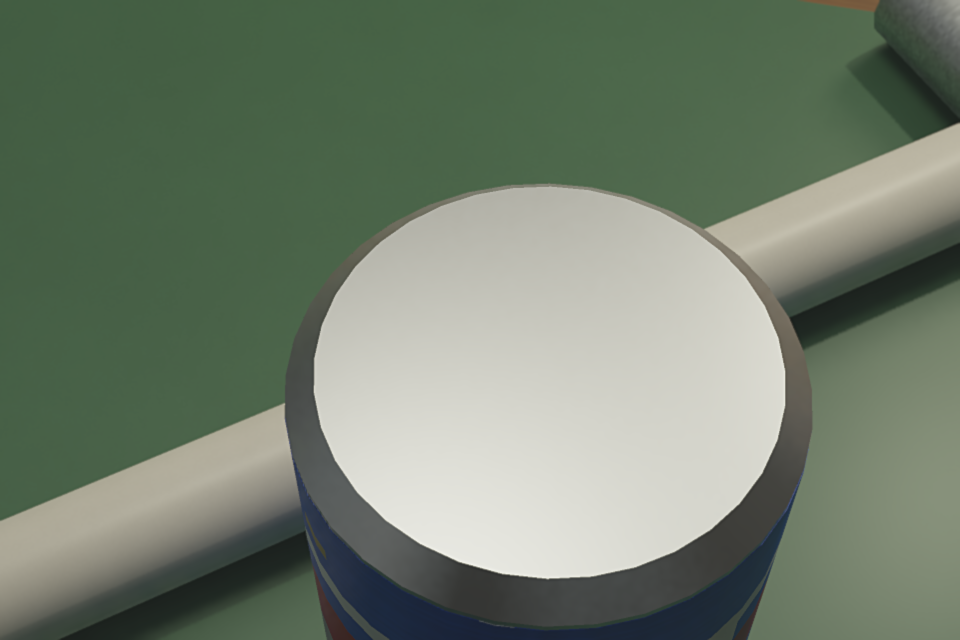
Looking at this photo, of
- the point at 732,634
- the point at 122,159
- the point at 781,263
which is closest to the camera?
the point at 732,634

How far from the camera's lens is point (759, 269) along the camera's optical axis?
1.060 ft

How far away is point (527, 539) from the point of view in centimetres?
17.6

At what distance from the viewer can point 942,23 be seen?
0.368 meters

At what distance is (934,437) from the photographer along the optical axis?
0.326 m

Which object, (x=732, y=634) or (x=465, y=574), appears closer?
(x=465, y=574)

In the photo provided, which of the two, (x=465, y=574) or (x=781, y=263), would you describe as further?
(x=781, y=263)

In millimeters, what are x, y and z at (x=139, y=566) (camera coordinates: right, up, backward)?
(-63, -46, -287)

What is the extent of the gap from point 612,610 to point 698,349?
0.036m

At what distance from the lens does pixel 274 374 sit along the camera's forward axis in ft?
1.102

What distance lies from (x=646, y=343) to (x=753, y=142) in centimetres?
19.6

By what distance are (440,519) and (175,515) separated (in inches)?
4.87

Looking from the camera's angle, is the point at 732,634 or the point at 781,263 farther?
the point at 781,263

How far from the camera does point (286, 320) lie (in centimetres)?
34.4

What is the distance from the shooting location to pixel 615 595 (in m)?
0.174

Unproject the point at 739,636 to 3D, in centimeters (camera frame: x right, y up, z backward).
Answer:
(3.5, -4.3, -20.7)

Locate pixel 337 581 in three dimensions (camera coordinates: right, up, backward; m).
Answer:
(-0.018, -0.033, -0.194)

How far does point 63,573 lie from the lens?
28.2cm

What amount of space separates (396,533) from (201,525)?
0.122 metres

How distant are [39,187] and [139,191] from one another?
0.079 ft

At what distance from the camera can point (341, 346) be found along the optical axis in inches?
7.53

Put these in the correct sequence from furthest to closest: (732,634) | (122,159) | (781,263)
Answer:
(122,159), (781,263), (732,634)

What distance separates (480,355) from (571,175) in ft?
0.606
